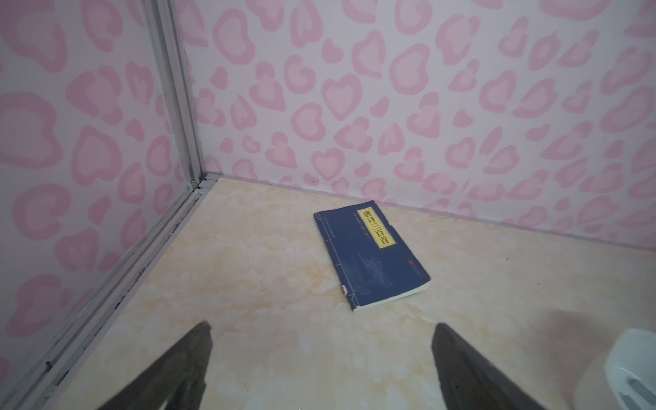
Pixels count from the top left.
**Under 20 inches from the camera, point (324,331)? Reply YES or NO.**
YES

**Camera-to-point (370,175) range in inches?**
20.0

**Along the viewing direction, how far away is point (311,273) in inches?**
14.0

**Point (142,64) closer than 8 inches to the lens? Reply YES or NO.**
NO

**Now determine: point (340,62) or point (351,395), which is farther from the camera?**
point (340,62)

